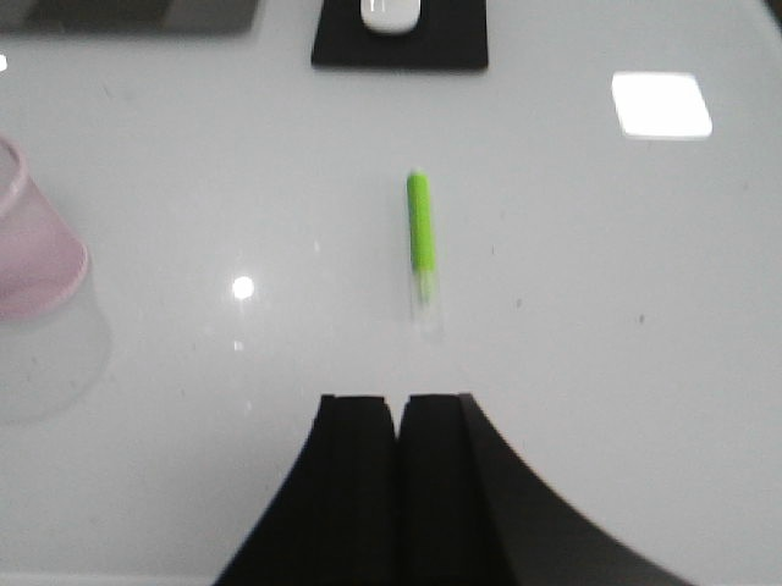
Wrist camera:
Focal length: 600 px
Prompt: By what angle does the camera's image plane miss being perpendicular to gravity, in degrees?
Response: 32

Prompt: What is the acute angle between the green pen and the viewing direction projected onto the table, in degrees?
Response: 2

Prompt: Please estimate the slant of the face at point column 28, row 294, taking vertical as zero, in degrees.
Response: 1

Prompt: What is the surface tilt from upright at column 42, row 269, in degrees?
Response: 1

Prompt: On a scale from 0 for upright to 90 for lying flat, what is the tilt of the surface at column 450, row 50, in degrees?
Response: 89

